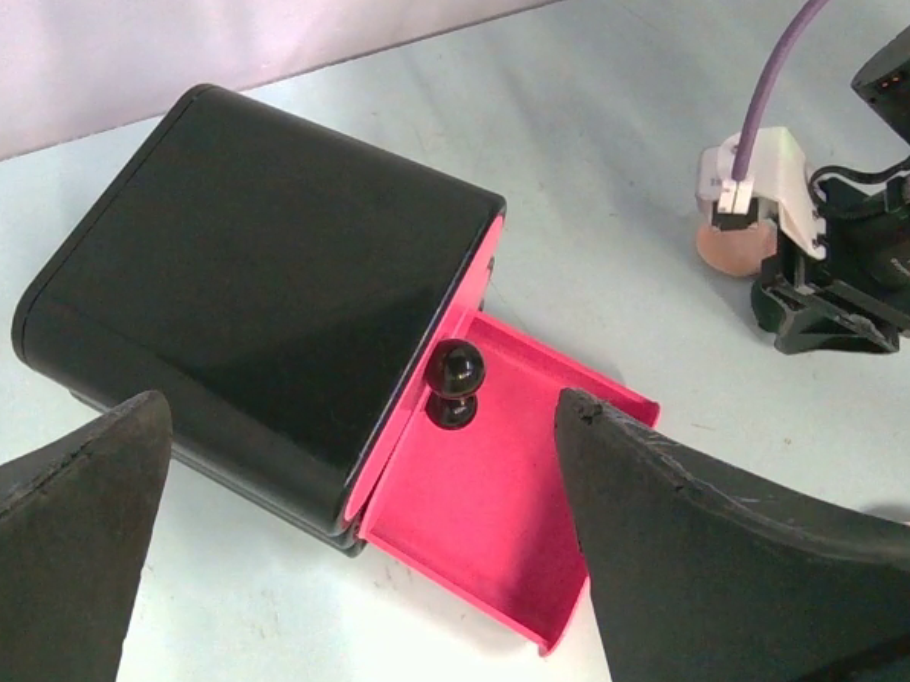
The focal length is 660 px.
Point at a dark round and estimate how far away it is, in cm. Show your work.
Location: (457, 365)
Edges: (455, 339), (455, 398)
Apparent span = 398 - 339 = 59 px
Physical span ≈ 3.0 cm
Distance = focal length * physical span / apparent span = 660 * 3.0 / 59 = 33.6 cm
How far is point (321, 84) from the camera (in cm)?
61.6
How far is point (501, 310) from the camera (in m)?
0.51
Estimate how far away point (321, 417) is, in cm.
29.8
